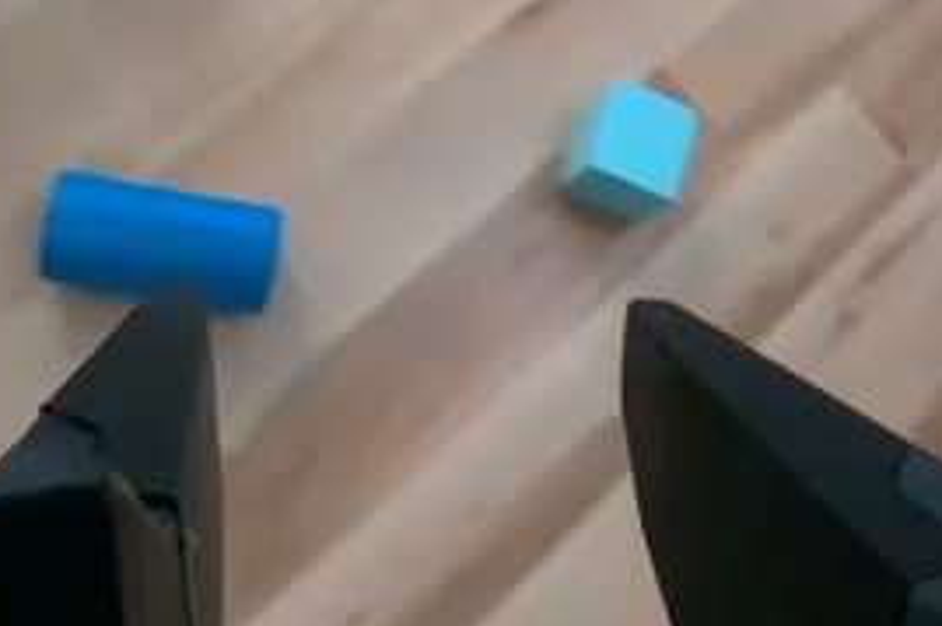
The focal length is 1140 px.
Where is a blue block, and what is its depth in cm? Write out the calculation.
Location: (134, 236)
Opposite edges: (43, 221), (277, 268)
Apparent size = sqrt((277 - 43)^2 + (268 - 221)^2) = 239 px
Physical size ≈ 6.1 cm
Depth = focal length * physical size / apparent size = 1140 * 6.1 / 239 = 29.1 cm
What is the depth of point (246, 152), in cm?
33.8
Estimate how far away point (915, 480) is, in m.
0.069
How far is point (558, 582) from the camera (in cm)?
32.8
